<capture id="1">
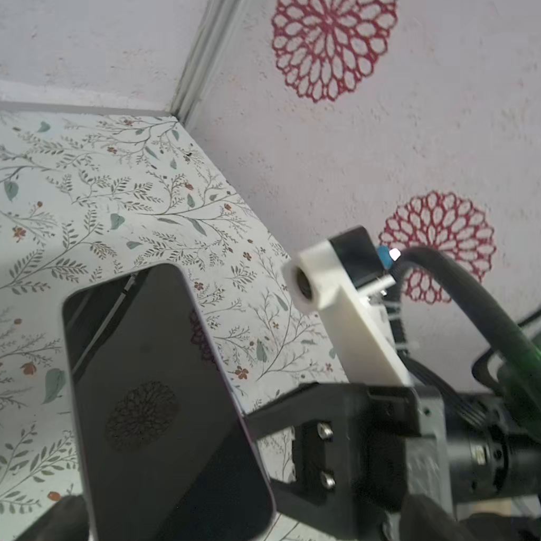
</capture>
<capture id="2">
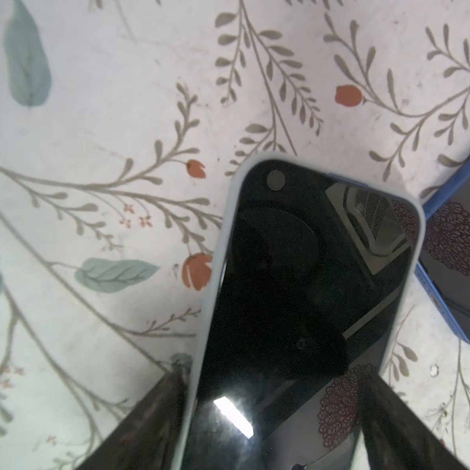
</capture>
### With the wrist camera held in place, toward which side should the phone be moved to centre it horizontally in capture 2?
left

